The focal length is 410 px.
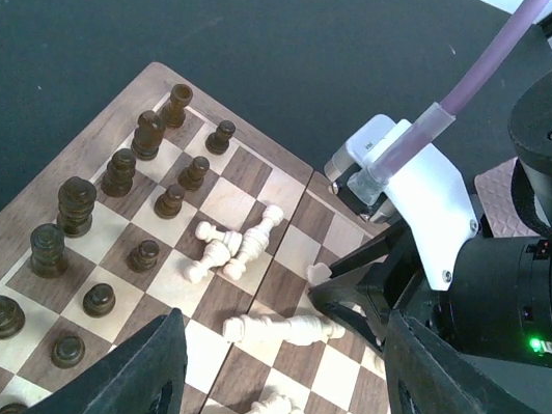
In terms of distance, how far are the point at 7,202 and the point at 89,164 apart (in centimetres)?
5.1

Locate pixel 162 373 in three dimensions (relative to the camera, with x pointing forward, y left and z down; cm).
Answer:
(8.0, 2.2, 3.2)

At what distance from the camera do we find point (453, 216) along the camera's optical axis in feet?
0.631

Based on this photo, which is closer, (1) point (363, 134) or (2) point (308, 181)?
(1) point (363, 134)

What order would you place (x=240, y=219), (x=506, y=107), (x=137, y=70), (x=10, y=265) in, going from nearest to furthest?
1. (x=10, y=265)
2. (x=240, y=219)
3. (x=137, y=70)
4. (x=506, y=107)

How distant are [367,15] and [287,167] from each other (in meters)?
0.288

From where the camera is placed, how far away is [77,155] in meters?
0.241

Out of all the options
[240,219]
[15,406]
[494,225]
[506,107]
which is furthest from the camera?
[506,107]

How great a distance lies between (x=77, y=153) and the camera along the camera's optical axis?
24.1 centimetres

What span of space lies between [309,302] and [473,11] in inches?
23.50

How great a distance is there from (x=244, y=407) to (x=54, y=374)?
0.100 metres

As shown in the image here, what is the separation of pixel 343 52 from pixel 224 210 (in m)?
0.258

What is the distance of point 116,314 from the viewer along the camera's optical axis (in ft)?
0.718

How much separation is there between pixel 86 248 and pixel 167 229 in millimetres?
46

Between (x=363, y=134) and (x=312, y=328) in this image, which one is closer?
(x=363, y=134)

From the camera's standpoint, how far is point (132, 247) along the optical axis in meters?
0.235

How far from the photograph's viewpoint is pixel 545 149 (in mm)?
106

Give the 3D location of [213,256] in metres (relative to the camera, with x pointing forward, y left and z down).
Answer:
(0.240, 0.037, 0.029)

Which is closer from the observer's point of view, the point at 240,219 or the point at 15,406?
the point at 15,406

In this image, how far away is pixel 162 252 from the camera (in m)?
0.242

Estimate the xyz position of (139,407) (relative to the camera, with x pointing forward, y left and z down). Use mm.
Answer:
(70, 23, 34)

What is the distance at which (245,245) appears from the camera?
0.252m

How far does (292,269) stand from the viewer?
27.6 cm
